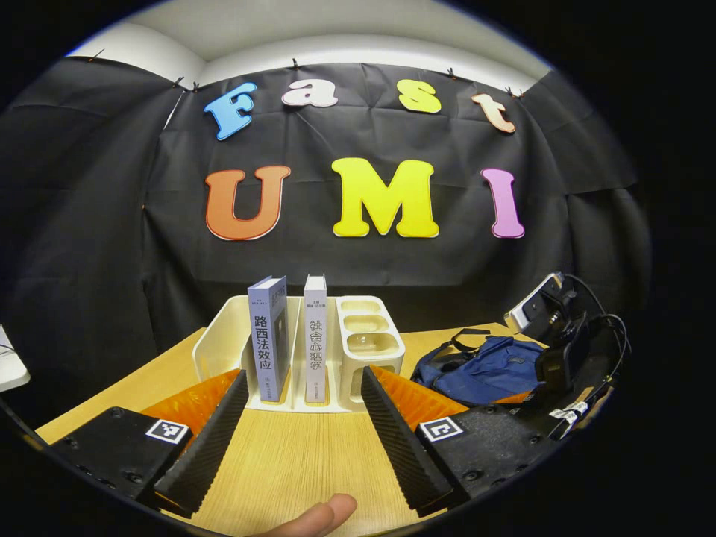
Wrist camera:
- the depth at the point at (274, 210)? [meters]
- 0.730 m
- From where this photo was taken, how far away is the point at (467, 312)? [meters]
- 0.831 m
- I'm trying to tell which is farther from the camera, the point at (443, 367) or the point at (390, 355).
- The point at (443, 367)
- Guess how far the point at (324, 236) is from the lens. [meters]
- 0.756 m
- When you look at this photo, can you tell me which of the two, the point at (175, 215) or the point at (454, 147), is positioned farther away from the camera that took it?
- The point at (454, 147)
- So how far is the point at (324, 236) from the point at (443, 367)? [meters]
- 0.558 m
